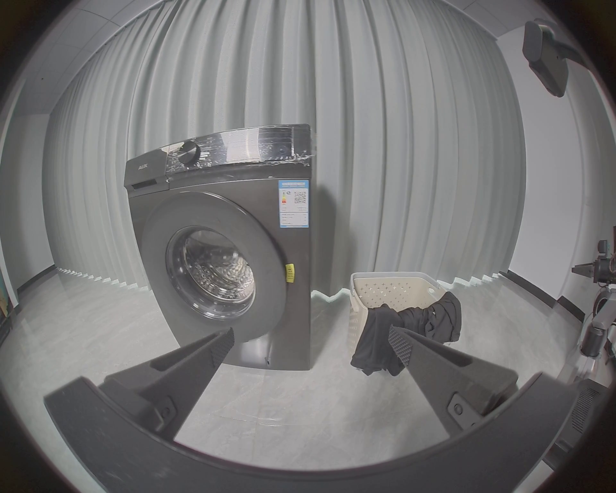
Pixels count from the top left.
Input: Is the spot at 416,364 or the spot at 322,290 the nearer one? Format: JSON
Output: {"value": "spot at 416,364"}
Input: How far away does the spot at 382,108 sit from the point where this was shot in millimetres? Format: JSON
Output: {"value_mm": 693}
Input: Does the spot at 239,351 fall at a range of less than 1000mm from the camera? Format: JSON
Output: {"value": true}
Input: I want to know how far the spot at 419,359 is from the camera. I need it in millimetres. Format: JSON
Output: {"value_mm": 64}
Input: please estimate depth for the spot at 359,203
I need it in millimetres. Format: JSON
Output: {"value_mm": 934}
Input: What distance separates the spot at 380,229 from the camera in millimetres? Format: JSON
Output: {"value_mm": 962}
